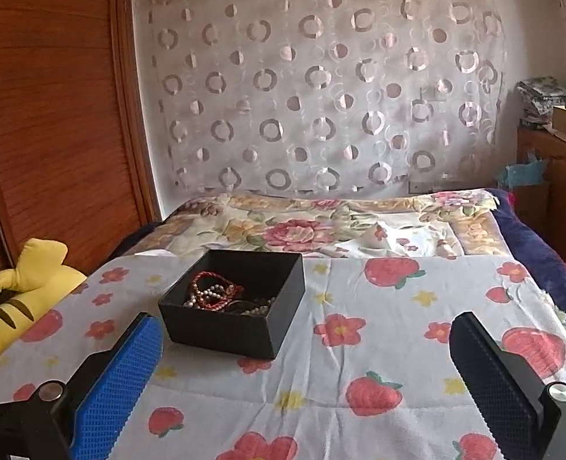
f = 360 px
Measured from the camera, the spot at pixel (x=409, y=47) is 181 centimetres away.
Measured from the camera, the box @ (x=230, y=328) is 34 centimetres away.
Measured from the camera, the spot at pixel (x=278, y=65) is 201 centimetres away.
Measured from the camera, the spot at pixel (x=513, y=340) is 30 centimetres away.
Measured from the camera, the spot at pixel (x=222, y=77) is 210 centimetres away.
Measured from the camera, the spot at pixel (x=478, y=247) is 100 centimetres away.
